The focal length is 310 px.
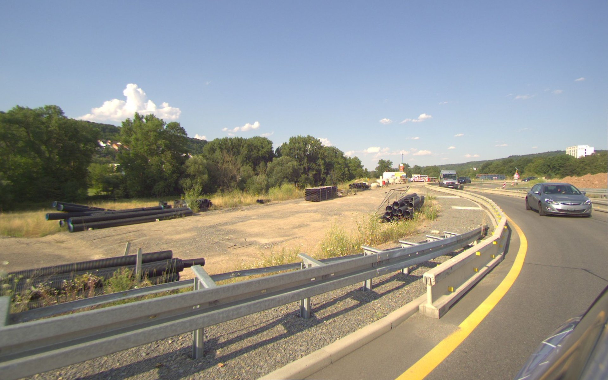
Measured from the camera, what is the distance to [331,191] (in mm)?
29459

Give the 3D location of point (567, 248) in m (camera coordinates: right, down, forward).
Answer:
(6.41, 1.44, 7.52)

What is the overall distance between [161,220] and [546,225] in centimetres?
1757

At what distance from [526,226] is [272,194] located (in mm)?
21356

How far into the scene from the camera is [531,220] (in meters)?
12.3

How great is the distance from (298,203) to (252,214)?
6.38 m

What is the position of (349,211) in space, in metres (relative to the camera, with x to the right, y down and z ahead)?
(2.98, 1.49, 19.09)

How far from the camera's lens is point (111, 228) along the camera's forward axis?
600 inches

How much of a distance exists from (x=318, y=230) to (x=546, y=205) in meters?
10.3

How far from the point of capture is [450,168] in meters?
43.7

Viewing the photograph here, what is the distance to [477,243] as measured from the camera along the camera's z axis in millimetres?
8222

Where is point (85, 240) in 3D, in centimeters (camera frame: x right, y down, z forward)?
(-862, 208, 1266)

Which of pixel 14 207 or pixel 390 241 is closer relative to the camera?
pixel 390 241

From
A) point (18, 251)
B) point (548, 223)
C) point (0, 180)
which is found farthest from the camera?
point (0, 180)

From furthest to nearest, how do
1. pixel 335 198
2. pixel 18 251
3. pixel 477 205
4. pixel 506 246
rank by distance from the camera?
pixel 335 198
pixel 477 205
pixel 18 251
pixel 506 246

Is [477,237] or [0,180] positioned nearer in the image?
[477,237]

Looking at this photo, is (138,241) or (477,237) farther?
(138,241)

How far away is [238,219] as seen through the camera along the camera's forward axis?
1708cm

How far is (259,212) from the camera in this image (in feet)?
65.3

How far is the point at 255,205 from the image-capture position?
23.0 m

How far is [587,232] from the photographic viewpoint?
9466 millimetres

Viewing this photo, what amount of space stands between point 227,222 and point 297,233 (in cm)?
467

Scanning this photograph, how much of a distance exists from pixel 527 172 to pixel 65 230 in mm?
72214
